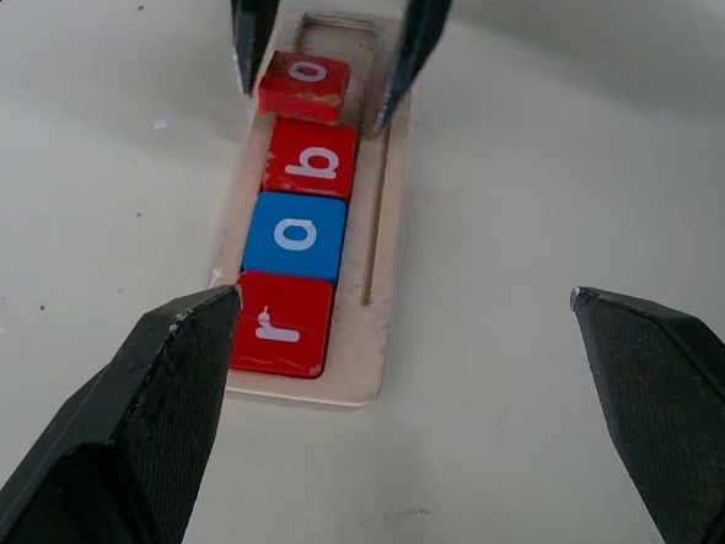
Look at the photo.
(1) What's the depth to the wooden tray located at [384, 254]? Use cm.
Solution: 16
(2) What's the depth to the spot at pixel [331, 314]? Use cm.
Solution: 15
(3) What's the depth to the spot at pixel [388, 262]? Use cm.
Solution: 16
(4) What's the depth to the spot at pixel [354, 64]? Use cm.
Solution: 20
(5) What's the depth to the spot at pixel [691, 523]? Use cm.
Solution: 7
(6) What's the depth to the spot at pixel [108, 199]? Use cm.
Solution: 18
